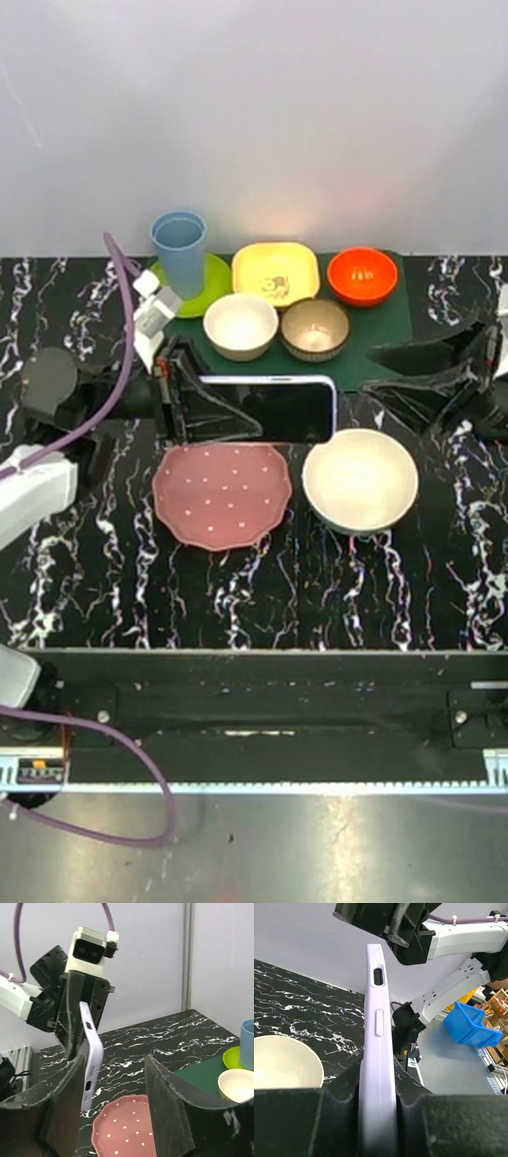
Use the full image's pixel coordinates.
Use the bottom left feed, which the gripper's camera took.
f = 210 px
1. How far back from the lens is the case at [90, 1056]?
0.172 m.
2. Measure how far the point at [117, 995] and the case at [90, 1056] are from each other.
0.721 m.
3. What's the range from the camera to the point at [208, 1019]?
0.881 m.
